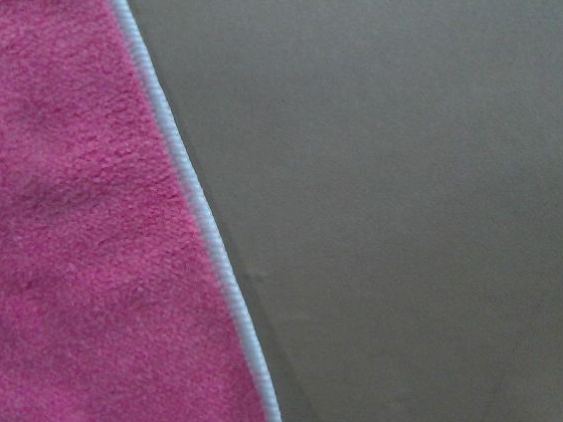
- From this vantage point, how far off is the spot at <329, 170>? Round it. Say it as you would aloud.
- Sixteen centimetres
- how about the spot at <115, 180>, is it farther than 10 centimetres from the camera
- Yep
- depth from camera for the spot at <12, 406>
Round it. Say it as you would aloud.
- Seventeen centimetres
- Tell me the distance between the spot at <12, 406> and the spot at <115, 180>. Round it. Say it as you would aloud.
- Nine centimetres
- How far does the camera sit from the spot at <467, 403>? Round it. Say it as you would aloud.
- Fifteen centimetres
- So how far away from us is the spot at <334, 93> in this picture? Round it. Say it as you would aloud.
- Sixteen centimetres
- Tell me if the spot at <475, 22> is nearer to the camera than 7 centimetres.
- Nope
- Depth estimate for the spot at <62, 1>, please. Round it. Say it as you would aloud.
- Seventeen centimetres
